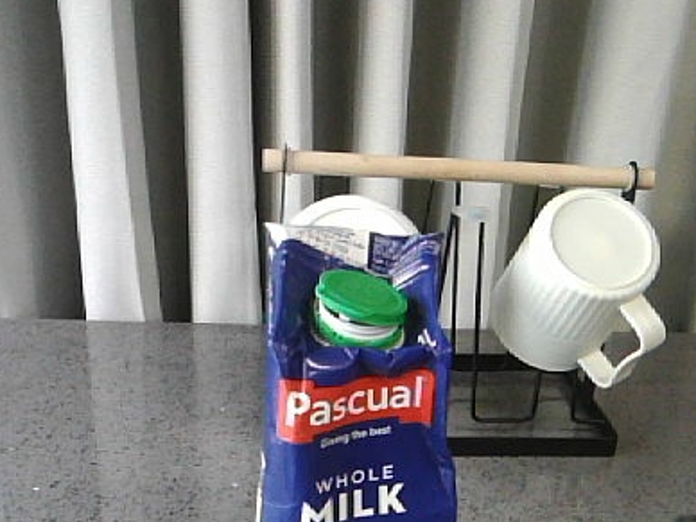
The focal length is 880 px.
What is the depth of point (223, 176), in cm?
66.8
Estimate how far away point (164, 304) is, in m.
0.732
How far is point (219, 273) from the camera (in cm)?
70.6
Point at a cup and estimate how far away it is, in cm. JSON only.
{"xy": [578, 277], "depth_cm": 49.5}
